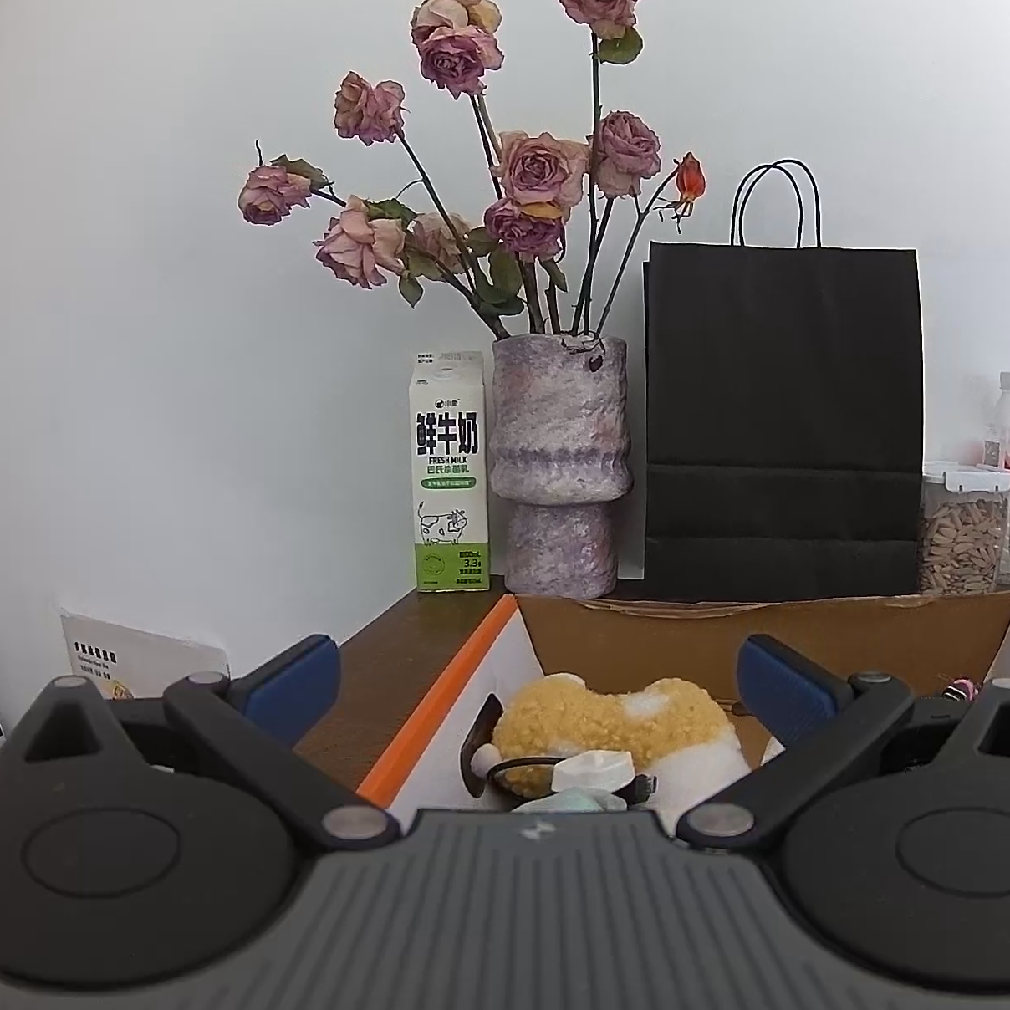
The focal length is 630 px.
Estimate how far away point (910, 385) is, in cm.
47.6
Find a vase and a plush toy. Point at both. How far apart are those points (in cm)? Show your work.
Vase: at (561, 392), depth ≈ 53.7 cm
Plush toy: at (681, 739), depth ≈ 22.7 cm
Difference in the image plane ≈ 18.4 cm
Depth difference = 53.7 − 22.7 = 31.0 cm
Total distance = √(difference in the image plane² + depth difference²) = √(18.4² + 31.0²) = 36.0 cm
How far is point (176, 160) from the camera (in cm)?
71.9
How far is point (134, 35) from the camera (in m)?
0.710
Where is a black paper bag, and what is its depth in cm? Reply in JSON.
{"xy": [784, 358], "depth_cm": 51.3}
